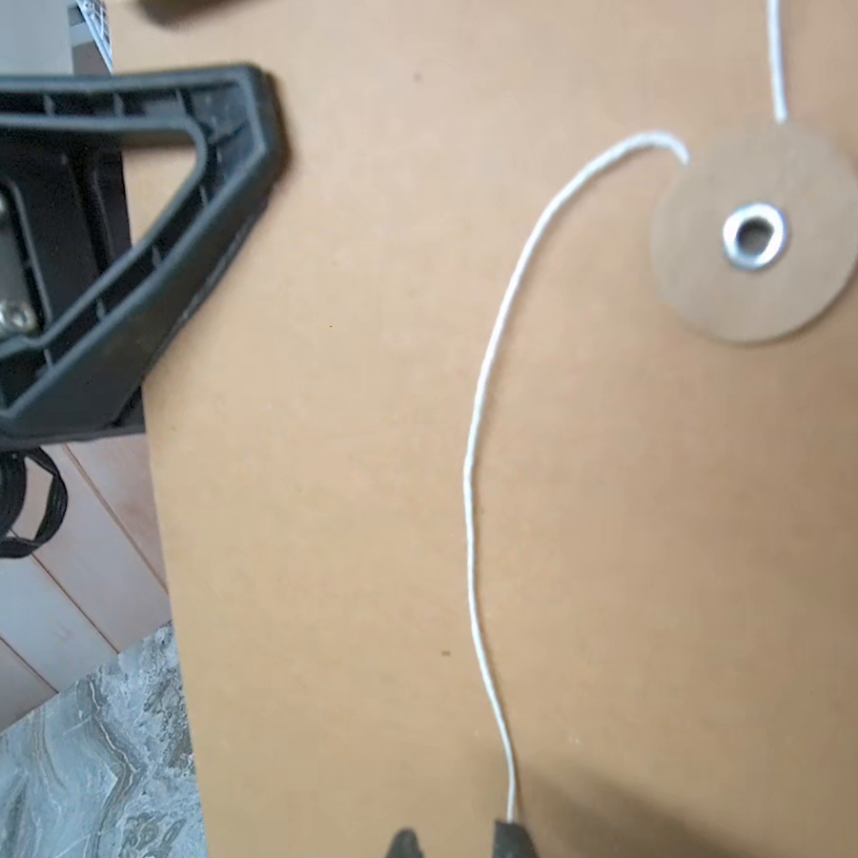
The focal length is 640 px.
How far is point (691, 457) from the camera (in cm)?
8.8
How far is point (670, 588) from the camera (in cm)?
9.3
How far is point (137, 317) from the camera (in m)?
0.12
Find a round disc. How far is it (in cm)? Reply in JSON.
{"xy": [745, 279], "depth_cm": 8.0}
